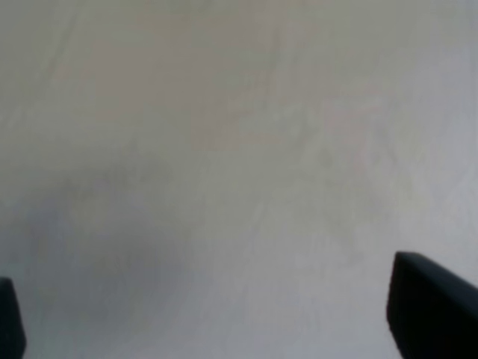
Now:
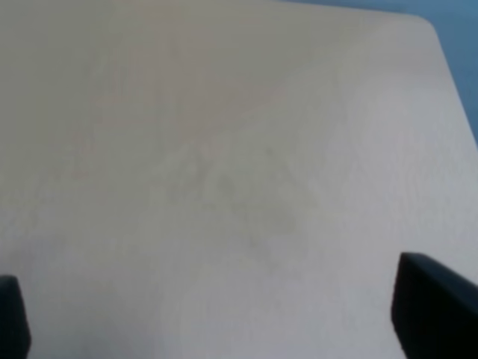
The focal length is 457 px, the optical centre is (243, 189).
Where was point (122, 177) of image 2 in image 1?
[225, 114]
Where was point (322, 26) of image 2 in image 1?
out of view
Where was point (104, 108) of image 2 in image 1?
[220, 36]
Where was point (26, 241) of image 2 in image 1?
[122, 156]
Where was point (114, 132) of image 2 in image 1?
[226, 64]
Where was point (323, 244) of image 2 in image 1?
[417, 238]
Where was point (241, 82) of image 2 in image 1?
[370, 37]
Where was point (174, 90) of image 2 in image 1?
[296, 30]
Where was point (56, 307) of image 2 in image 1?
[138, 228]
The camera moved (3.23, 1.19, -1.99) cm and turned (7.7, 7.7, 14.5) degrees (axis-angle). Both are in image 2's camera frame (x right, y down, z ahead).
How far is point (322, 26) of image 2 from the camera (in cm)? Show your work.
Match in image 1: out of view, so can't triangulate
Estimated depth ≈ 58.2 cm
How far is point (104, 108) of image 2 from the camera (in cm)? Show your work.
Match in image 1: (220, 36)
Lens distortion: small
Corrected for the turn = (220, 36) rotated by (-7.7, -7.7, -14.5) degrees = (130, 117)
Disparity in x = 130 - 104 = 26 px
Pixels from centre = 130 - 243 = -113 px
Depth = (focal length * move right - pixels from centre * move ahead) / disparity = (457 * 3.23 - (-113) * (-1.99)) / 26 = (1476.11 - 224.87) / 26 = 1251.24 / 26 = 48.1 cm
